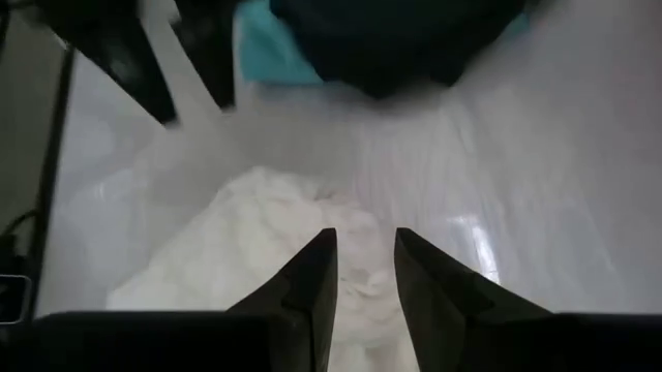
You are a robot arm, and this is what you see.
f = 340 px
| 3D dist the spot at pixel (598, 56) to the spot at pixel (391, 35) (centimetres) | 17.7 |
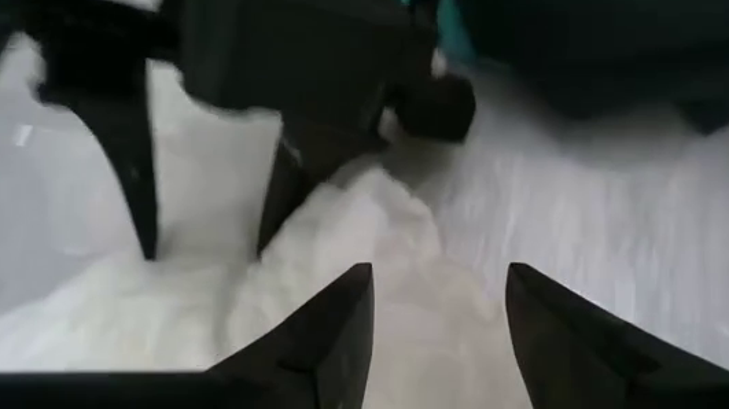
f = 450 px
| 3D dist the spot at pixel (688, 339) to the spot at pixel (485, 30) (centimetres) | 15.8 |
